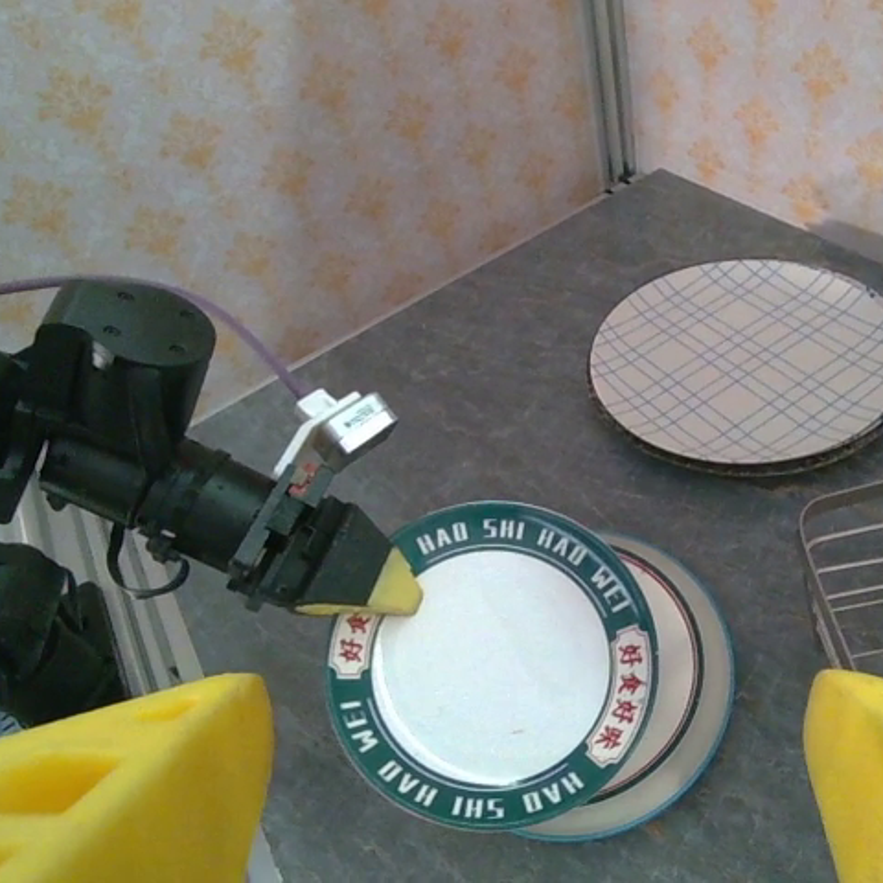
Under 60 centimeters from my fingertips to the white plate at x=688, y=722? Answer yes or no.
Yes.

